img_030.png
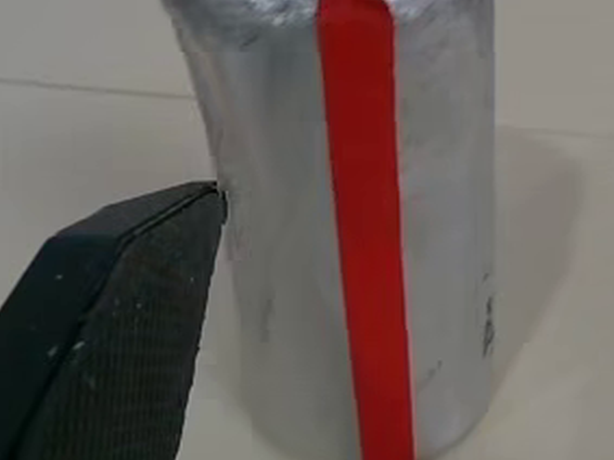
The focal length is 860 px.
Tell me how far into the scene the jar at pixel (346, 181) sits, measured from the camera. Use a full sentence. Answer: Along the camera's viewing axis, the jar at pixel (346, 181) is 12.5 cm out.
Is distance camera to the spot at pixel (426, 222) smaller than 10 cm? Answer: No
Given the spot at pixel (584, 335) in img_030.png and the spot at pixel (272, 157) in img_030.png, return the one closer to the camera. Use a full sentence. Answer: Between the spot at pixel (584, 335) in img_030.png and the spot at pixel (272, 157) in img_030.png, the one closer to the camera is the spot at pixel (272, 157) in img_030.png.
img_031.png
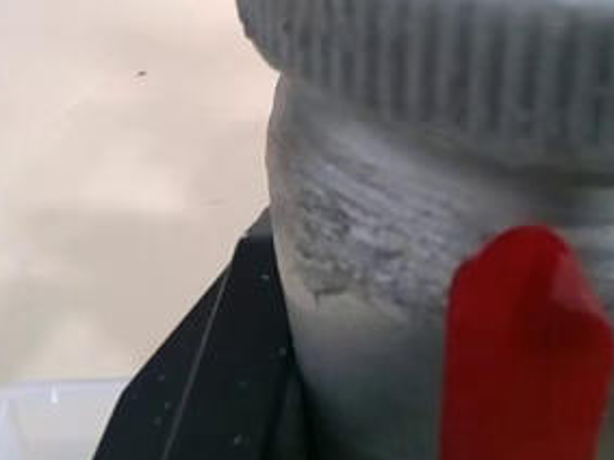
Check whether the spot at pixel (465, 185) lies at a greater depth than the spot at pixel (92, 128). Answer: No
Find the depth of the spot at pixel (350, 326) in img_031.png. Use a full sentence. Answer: The distance between the lens and the spot at pixel (350, 326) in img_031.png is 6.0 cm.
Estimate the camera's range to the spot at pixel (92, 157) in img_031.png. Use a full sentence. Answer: The distance between the lens and the spot at pixel (92, 157) in img_031.png is 38.5 cm.
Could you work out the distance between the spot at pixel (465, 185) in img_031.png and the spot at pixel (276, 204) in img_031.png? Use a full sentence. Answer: Taking depth into account, the spot at pixel (465, 185) in img_031.png and the spot at pixel (276, 204) in img_031.png are 1.6 cm apart.
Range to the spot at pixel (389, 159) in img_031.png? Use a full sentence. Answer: Relative to the camera, the spot at pixel (389, 159) in img_031.png sits at a depth of 5.5 cm.
